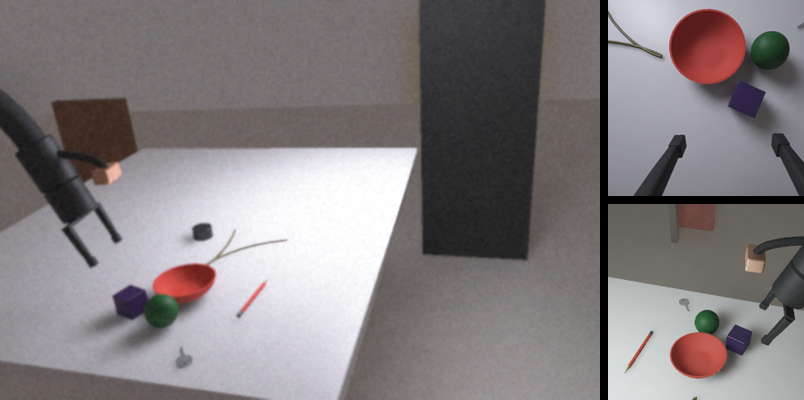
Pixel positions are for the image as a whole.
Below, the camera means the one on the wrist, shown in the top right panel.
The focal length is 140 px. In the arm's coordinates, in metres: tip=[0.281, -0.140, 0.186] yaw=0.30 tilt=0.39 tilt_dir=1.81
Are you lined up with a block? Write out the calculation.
Block: pixel (747, 99)
Spot straight below the gripper: (726, 123)
Offset right in the image: about 0.029 m
Offset up in the image: about 0.040 m
Image right, in the arm's axes = (cos(yaw), sin(yaw)) = (cos(0.30), sin(0.30)) = (0.955, 0.296)
Image up, in the arm's axes = (-sin(yaw), cos(yaw)) = (-0.296, 0.955)
Move = offset right * image right + offset up * image up = 0.029 * (0.955, 0.296) + 0.040 * (-0.296, 0.955) = (0.016, 0.047) m
New position = tip + move = (0.281, -0.140) + (0.016, 0.047) = (0.297, -0.093) m
Distance to move = sqrt(0.016^2 + 0.047^2) = 0.050 m
Lined up (within 0.02 m)? 0.050 >= 0.02, so no
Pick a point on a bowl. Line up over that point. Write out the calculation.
Bowl: pixel (707, 46)
Spot straight below the gripper: (726, 123)
Offset right in the image: about -0.030 m
Offset up in the image: about 0.132 m
Image right, in the arm's axes = (cos(yaw), sin(yaw)) = (cos(0.30), sin(0.30)) = (0.955, 0.296)
Image up, in the arm's axes = (-sin(yaw), cos(yaw)) = (-0.296, 0.955)
Move = offset right * image right + offset up * image up = -0.030 * (0.955, 0.296) + 0.132 * (-0.296, 0.955) = (-0.068, 0.117) m
New position = tip + move = (0.281, -0.140) + (-0.068, 0.117) = (0.213, -0.023) m
Distance to move = sqrt((-0.068)^2 + 0.117^2) = 0.135 m
Lined up before the move (within 0.02 m)? 0.135 >= 0.02, so no
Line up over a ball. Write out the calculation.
Ball: pixel (770, 50)
Spot straight below the gripper: (726, 123)
Offset right in the image: about 0.060 m
Offset up in the image: about 0.105 m
Image right, in the arm's axes = (cos(yaw), sin(yaw)) = (cos(0.30), sin(0.30)) = (0.955, 0.296)
Image up, in the arm's axes = (-sin(yaw), cos(yaw)) = (-0.296, 0.955)
Move = offset right * image right + offset up * image up = 0.060 * (0.955, 0.296) + 0.105 * (-0.296, 0.955) = (0.026, 0.118) m
New position = tip + move = (0.281, -0.140) + (0.026, 0.118) = (0.307, -0.022) m
Distance to move = sqrt(0.026^2 + 0.118^2) = 0.121 m
Lined up before the move (within 0.02 m)? 0.121 >= 0.02, so no
